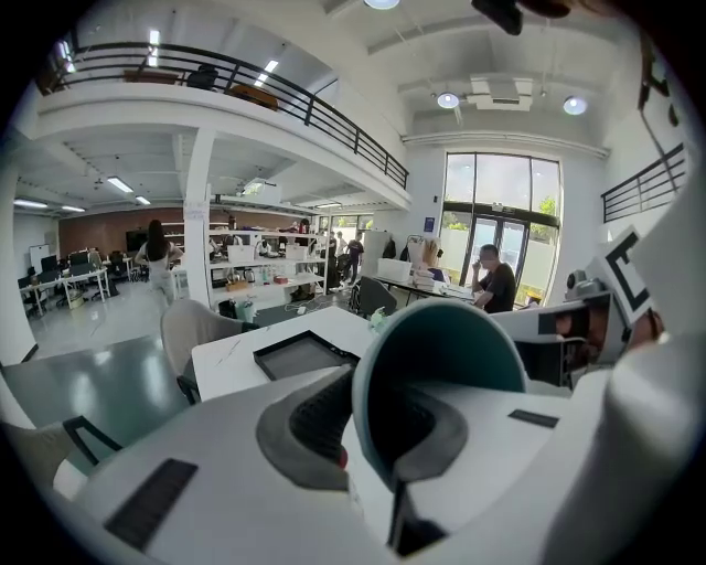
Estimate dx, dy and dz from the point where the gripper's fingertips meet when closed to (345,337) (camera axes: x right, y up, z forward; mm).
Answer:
(-38, -164, 552)

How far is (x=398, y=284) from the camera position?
69.90 inches

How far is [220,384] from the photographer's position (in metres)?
0.333

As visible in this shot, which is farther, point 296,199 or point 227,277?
point 296,199

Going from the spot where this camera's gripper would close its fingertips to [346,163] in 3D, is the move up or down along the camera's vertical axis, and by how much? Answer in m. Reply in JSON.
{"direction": "up", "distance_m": 2.314}

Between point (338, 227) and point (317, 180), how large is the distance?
3.580 metres

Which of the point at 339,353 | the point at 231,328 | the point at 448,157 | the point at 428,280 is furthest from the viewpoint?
the point at 448,157

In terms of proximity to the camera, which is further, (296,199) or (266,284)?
(296,199)

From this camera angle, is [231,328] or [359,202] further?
[359,202]

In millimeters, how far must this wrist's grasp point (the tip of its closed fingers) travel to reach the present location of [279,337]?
594

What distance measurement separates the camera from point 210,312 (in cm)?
73.8

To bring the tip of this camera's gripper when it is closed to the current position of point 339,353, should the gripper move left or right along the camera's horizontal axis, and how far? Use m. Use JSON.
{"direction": "left", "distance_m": 0.054}

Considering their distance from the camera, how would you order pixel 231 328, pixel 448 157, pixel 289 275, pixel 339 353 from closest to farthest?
pixel 339 353
pixel 231 328
pixel 289 275
pixel 448 157

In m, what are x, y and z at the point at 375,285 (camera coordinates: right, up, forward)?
(0.200, -0.009, 1.466)

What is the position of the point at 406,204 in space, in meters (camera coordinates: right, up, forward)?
(1.690, 2.523, 4.833)

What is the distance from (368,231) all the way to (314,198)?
2.108m

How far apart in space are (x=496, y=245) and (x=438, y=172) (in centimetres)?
280.8

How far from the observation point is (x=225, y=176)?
2917mm

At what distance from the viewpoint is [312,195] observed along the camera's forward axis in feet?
15.742

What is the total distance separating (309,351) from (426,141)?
20.733 feet

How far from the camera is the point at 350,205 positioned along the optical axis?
6.280m

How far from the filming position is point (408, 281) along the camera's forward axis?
1847 millimetres

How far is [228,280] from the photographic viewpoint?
223.4 centimetres

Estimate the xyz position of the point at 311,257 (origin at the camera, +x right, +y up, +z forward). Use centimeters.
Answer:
(-76.6, 49.3, 300.0)

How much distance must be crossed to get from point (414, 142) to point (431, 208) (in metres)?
2.303

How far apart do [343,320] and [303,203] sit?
5.798m

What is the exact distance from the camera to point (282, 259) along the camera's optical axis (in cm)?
250.1
